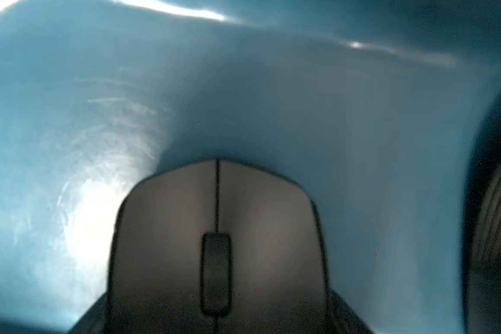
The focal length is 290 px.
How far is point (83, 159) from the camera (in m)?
0.08
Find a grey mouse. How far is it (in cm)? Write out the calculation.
Pixel: (216, 324)
Opposite edges: (108, 282), (327, 282)
Span in pixels = 327 - 108 = 219 px
Actual span ~ 5.6 cm
Distance from the camera = focal length * actual span / span in pixels = 290 * 5.6 / 219 = 7.4 cm
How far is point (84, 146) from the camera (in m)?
0.08
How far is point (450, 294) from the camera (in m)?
0.09
